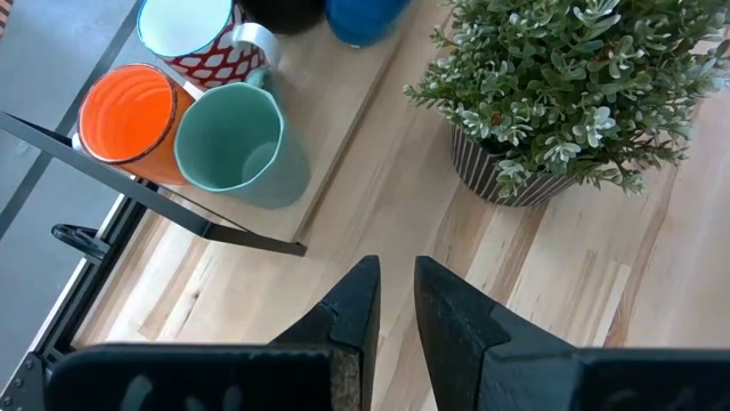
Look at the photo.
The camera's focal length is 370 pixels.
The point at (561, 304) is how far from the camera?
About 34.4 centimeters from the camera.
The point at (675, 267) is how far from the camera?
About 33.5 centimeters from the camera.
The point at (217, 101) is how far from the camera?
About 29.3 centimeters from the camera.
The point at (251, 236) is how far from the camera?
About 27.4 centimeters from the camera.
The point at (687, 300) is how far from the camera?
About 32.8 centimeters from the camera.
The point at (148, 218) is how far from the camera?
About 43.2 centimeters from the camera.
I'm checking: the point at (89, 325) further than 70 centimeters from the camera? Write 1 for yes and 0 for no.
0
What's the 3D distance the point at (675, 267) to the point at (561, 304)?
approx 10.7 centimeters
